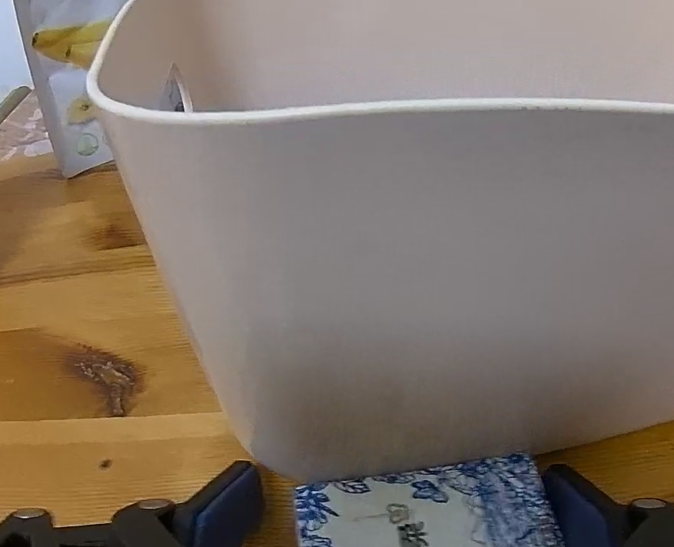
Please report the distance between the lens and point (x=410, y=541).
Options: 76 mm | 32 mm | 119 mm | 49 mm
119 mm
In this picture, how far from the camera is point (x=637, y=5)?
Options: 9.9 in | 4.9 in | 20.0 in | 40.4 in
9.9 in
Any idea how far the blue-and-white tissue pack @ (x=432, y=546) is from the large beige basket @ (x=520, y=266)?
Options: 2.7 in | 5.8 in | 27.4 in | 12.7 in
2.7 in
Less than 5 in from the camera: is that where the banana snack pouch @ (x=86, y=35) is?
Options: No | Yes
No
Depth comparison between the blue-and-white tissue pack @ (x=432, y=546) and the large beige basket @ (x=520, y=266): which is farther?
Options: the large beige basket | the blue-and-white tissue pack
the blue-and-white tissue pack
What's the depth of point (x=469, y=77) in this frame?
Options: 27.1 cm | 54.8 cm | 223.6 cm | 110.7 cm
27.1 cm
